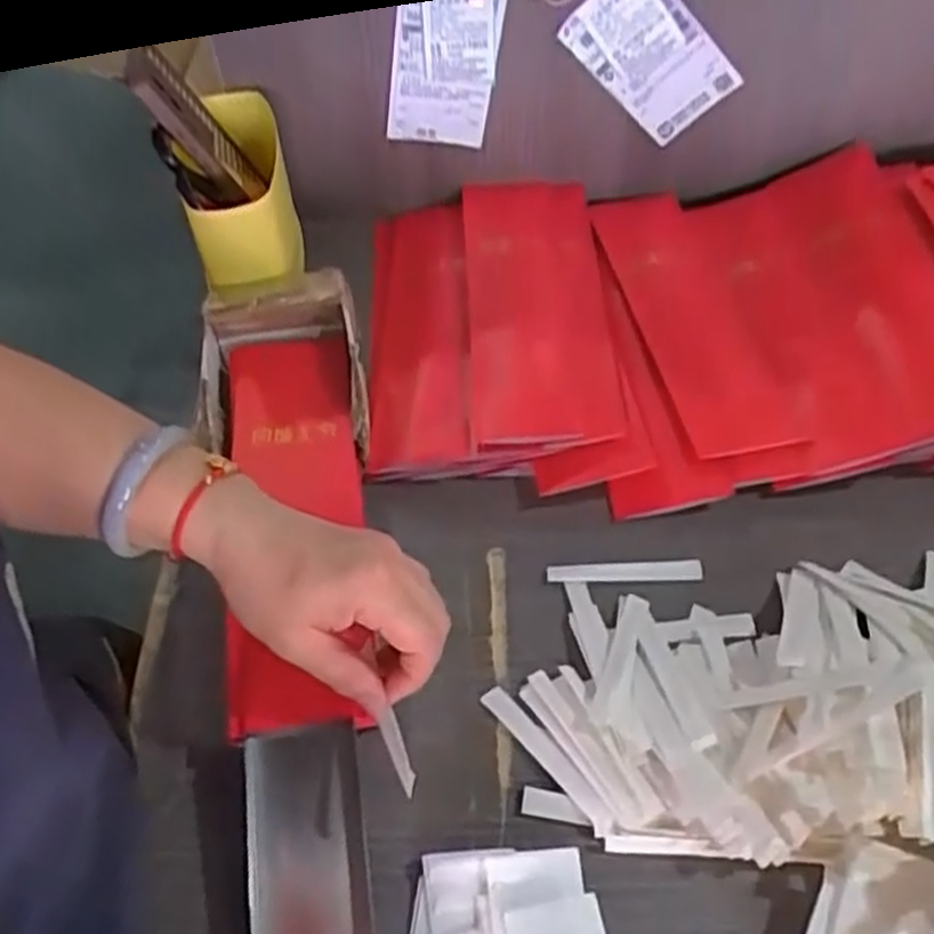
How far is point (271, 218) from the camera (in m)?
0.605
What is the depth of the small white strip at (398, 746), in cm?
38.6
